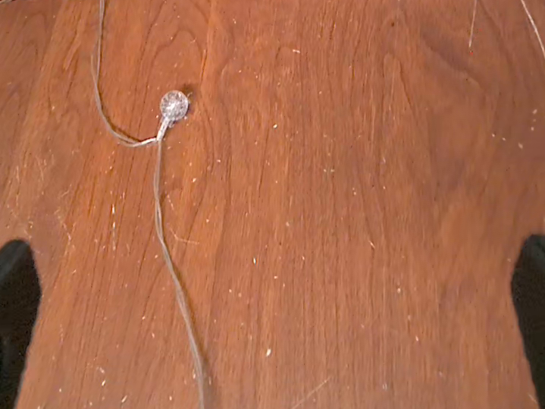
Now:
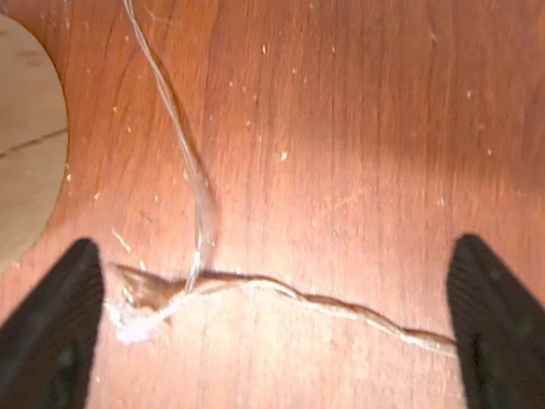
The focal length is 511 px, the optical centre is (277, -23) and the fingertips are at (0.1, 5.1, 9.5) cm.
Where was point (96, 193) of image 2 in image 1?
[124, 396]
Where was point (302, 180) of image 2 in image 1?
[282, 374]
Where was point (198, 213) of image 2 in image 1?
out of view
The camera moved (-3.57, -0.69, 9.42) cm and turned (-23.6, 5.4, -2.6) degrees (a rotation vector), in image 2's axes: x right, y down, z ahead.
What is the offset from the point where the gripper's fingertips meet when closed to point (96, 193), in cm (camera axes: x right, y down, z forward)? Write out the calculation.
Match in image 1: (124, 396)
Lens distortion: small, but non-square pixels can throw off triangulation
Depth by eye ~ 20.3 cm
Right of the camera ~ -7.2 cm
Down from the camera ~ 8.0 cm
From the fingertips = (right, down, depth) - fingertips = (-7.2, 8.0, 20.3) - (0.1, 5.1, 9.5) = (-7.3, 2.9, 10.8) cm
Is that point where the fingertips would close? no
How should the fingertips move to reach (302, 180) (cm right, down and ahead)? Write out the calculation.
Match in image 1: (282, 374)
Lens distortion: small
Corrected for the turn = (282, 374) rotated by (23.6, -5.4, 2.6) degrees = (226, 107)
Parallax in x = 226 - 302 = -76 px
Pixels from centre = 226 - 277 = -51 px
Depth = (focal length * move right - pixels from centre * move ahead) / parallax = (511 * (-3.57) - (-51) * 9.42) / (-76) = (-1824.27 - (-480.42)) / (-76) = -1343.85 / (-76) = 17.7 cm
Right of the camera ~ 0.8 cm
Down from the camera ~ 6.5 cm
From the fingertips = (right, down, depth) - fingertips = (0.8, 6.5, 17.7) - (0.1, 5.1, 9.5) = (0.7, 1.4, 8.2) cm
Is that point where the fingertips would close? no
